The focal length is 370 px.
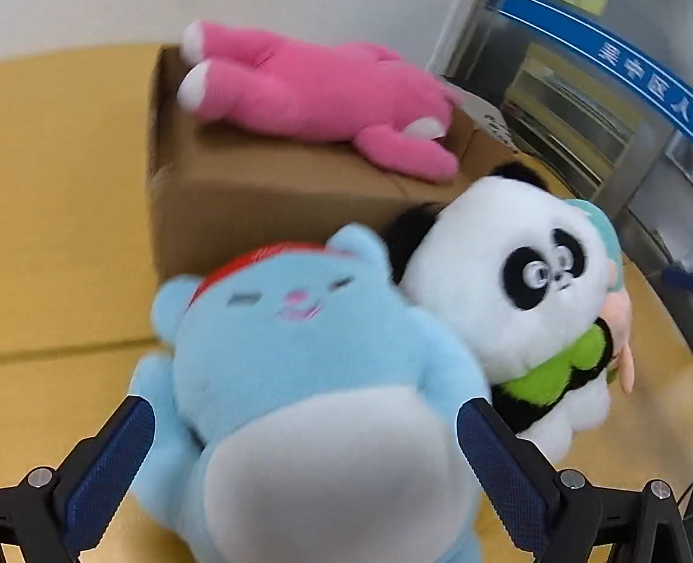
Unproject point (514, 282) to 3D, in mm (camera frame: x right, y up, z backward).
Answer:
(102, 0, -206)

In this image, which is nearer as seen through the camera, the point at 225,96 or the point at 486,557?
the point at 486,557

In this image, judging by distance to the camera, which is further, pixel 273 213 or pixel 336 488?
pixel 273 213

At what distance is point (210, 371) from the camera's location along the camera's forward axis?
146mm

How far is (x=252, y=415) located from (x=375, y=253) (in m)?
0.115

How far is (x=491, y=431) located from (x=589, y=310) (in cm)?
17.2

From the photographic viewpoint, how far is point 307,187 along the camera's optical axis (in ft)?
0.744

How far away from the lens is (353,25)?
0.823 metres

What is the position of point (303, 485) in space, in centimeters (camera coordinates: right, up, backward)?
(-1.4, -7.3, -11.6)

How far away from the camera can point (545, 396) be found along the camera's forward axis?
0.678 ft

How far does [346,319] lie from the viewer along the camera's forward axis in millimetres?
164

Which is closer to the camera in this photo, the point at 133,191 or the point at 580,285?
the point at 580,285

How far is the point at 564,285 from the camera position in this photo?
208 mm

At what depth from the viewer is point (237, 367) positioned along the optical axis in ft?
0.476

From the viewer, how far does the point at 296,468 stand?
11.9 centimetres

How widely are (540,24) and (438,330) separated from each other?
1093 millimetres

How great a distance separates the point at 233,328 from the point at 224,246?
0.292 ft
